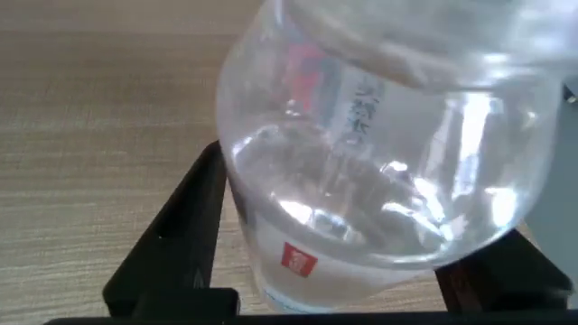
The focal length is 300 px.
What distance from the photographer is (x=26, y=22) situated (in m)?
0.23

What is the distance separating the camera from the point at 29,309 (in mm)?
134

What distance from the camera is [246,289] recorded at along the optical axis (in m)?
0.16

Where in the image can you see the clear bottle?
(379, 154)

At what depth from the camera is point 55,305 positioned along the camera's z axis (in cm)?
13.6

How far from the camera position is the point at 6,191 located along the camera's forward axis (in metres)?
0.16

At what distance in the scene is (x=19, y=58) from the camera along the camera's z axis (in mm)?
210
